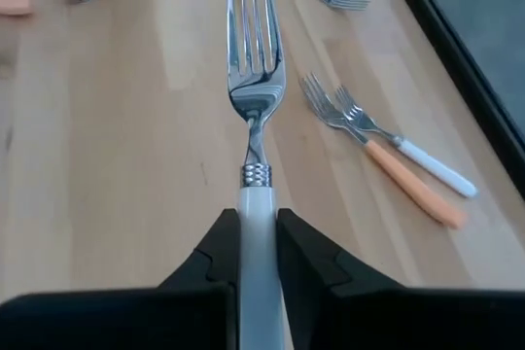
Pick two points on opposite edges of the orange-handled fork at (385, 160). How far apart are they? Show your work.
Actual size ≈ 20.6 cm
Edges: (300, 82), (459, 227)
Apparent size = √((459 − 300)² + (227 − 82)²) = 215 px
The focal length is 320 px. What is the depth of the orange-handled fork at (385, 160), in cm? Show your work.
Depth = focal length × actual size ÷ apparent size = 320 × 20.6 ÷ 215 = 30.7 cm
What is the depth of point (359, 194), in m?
0.290
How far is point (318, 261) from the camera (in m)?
0.069
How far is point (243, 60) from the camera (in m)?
0.124
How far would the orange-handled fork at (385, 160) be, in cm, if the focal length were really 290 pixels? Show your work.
Depth = focal length × actual size ÷ apparent size = 290 × 20.6 ÷ 215 = 27.8 cm
